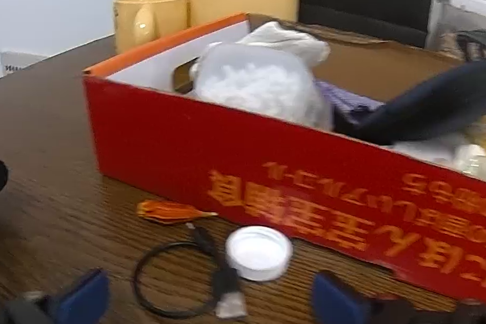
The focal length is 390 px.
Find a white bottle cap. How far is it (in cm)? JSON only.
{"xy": [257, 250], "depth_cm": 18.5}
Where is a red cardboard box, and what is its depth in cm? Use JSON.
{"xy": [453, 234], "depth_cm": 14.7}
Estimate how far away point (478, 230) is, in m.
0.14
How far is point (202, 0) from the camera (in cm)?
43.3
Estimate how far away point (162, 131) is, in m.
0.20
